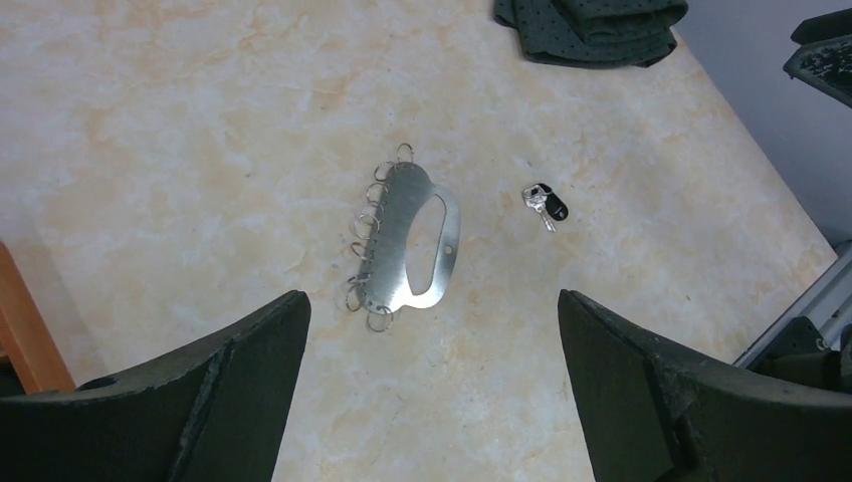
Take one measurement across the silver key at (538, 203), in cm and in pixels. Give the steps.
Real span ≈ 5.2 cm
Endpoints: (530, 187), (552, 231)
Span in pixels = √((552 − 530)² + (231 − 187)²) = 49 px
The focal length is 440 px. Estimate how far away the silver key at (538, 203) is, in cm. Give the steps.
Depth = focal length × real span / span in pixels = 440 × 5.2 / 49 = 46.7 cm
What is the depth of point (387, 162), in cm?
42.3
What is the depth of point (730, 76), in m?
0.658
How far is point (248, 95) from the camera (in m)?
0.401
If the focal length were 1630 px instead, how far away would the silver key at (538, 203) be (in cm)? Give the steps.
Depth = focal length × real span / span in pixels = 1630 × 5.2 / 49 = 173.0 cm
